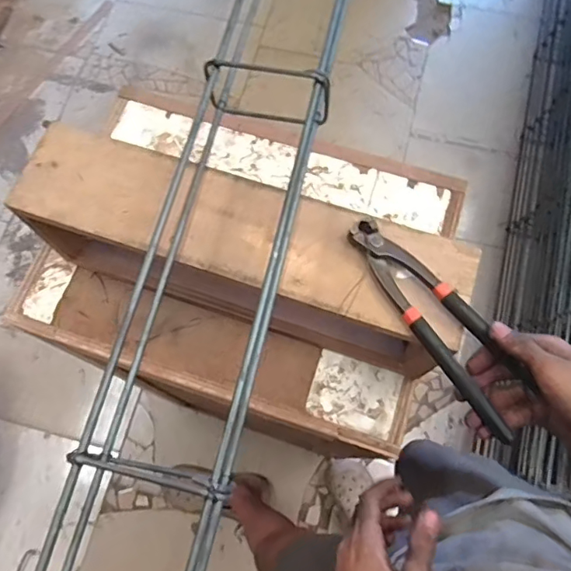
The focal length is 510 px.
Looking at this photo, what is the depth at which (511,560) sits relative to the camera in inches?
17.78

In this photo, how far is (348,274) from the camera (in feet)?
1.521

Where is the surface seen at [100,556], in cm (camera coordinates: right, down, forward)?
(-50.2, 73.6, 138.9)

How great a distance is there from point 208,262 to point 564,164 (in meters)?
1.272

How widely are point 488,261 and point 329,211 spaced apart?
4.345ft

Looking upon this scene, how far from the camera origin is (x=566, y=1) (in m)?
1.819

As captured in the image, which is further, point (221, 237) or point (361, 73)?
point (361, 73)

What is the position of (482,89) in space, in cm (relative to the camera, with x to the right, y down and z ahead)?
(74.6, -74.1, 193.7)

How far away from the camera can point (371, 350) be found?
580mm

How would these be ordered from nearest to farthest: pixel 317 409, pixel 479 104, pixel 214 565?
pixel 317 409 → pixel 214 565 → pixel 479 104

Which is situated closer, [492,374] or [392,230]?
[492,374]

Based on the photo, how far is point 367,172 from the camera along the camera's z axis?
2.234 ft

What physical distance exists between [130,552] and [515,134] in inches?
70.75

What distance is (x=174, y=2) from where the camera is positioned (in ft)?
6.685

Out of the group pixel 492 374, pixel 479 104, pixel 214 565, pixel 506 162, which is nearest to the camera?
pixel 492 374

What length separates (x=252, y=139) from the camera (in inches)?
27.55

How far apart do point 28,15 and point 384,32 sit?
140.8 centimetres

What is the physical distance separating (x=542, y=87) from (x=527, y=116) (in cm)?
10.2

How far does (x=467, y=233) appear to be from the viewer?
1811 millimetres

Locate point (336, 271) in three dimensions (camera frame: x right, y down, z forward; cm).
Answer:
(4.7, -1.3, 46.7)

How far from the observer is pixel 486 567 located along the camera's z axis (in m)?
0.453

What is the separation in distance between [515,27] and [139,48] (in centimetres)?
145.5

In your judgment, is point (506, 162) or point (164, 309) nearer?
point (164, 309)
